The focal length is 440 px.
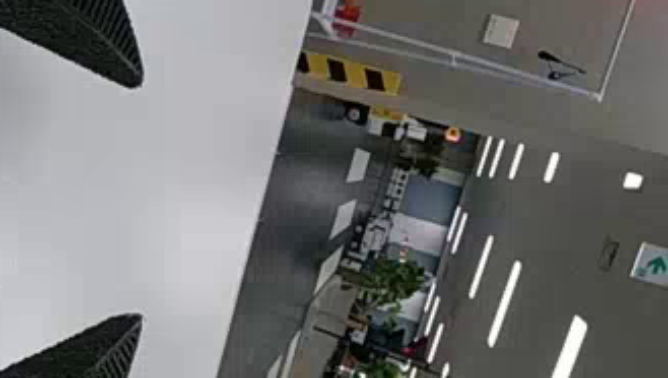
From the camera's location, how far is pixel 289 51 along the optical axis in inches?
21.59

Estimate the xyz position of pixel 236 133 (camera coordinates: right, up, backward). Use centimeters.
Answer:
(-10.5, 6.0, -47.1)

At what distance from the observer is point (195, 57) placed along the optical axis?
35.9 centimetres

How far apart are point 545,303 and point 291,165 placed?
3.15 meters

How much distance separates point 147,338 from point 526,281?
5.92 metres

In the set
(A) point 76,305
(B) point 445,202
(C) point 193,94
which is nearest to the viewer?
(A) point 76,305

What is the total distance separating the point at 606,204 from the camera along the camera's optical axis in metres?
4.08

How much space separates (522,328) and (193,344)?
5439mm

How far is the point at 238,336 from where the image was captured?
3838 mm

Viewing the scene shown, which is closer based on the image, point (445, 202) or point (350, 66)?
point (350, 66)

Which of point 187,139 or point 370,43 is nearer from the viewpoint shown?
point 187,139

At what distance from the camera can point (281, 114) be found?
58.1 cm

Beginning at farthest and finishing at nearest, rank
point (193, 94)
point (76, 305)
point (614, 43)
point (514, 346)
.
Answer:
point (514, 346) > point (614, 43) > point (193, 94) > point (76, 305)

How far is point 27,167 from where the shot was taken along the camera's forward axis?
234mm

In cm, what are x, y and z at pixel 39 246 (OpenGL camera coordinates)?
(-17.8, -3.5, -25.7)

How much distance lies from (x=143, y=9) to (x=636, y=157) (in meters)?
2.29

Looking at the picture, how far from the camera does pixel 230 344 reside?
11.987 feet

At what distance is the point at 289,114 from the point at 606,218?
2959 millimetres

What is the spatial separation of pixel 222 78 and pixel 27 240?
223 millimetres

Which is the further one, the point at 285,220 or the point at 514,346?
the point at 514,346

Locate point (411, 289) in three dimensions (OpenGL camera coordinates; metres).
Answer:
(1.623, -2.137, -9.347)

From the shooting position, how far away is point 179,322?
46.8 centimetres

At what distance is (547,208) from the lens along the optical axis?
570.0 centimetres
